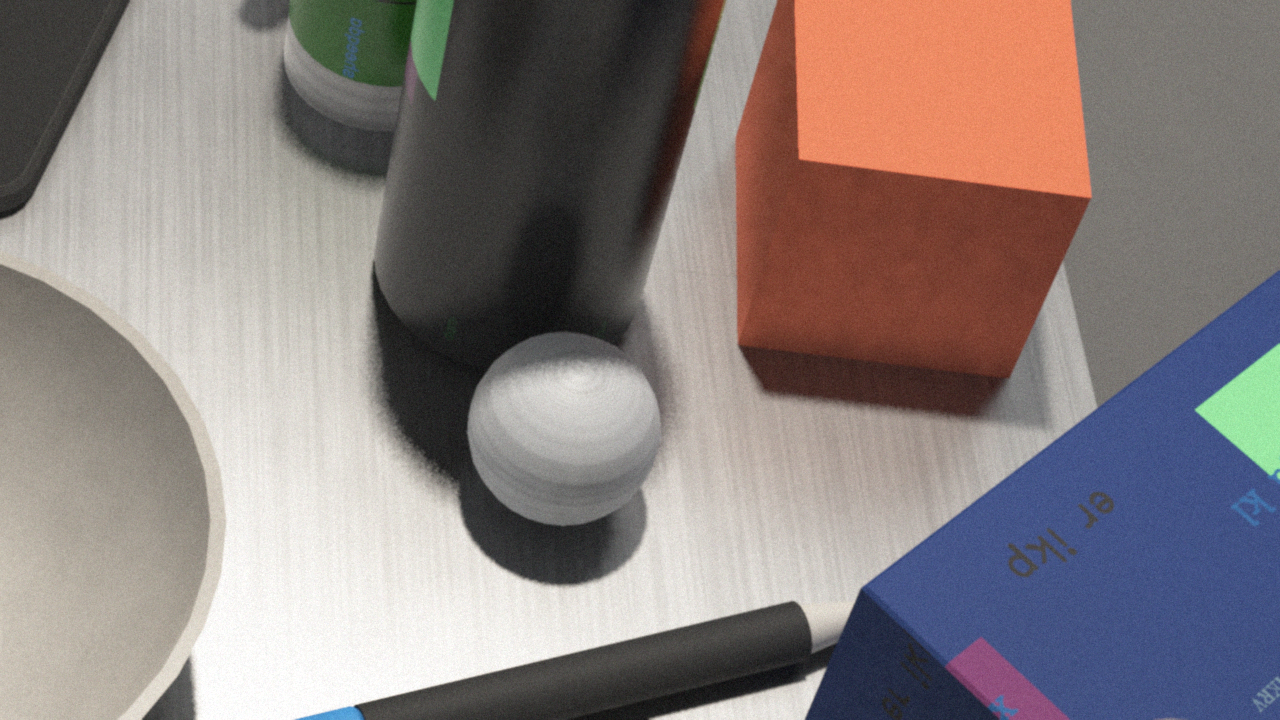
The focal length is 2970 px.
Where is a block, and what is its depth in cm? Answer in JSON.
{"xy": [908, 179], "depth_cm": 61.9}
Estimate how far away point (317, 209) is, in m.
0.665
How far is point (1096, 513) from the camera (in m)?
0.565
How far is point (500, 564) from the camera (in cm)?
61.5
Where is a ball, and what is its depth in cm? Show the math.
Position in the image: (564, 428)
Opposite edges: (564, 332), (564, 524)
Span in the image = 524 - 332 = 192 px
Real span ≈ 3.9 cm
Distance = focal length * real span / span in the image = 2970 * 3.9 / 192 = 60.3 cm
